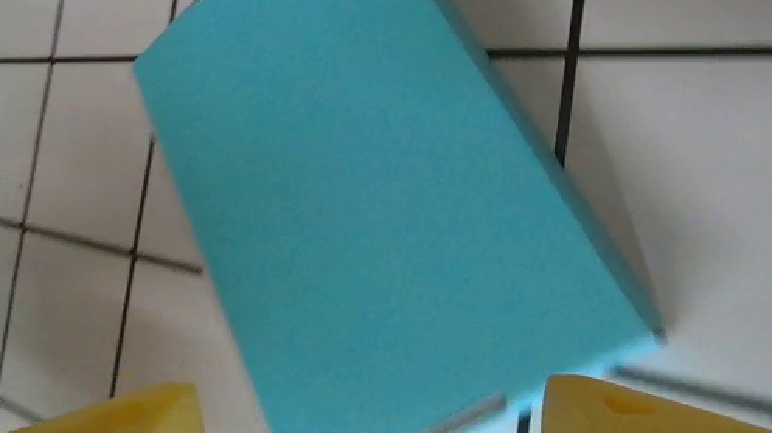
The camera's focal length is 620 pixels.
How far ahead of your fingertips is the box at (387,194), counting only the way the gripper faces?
It's 11.2 cm.
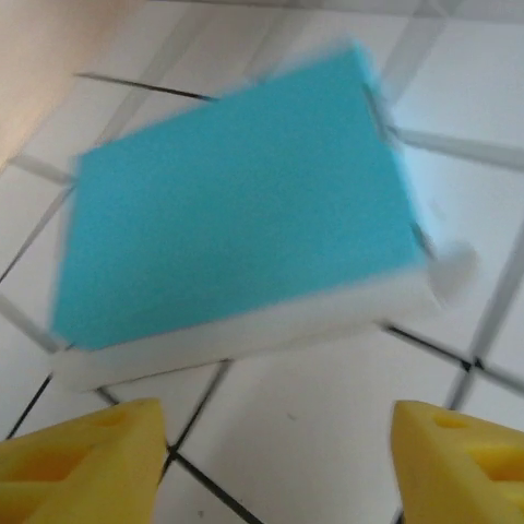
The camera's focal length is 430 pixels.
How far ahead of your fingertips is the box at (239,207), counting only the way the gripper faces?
It's 14.0 cm.
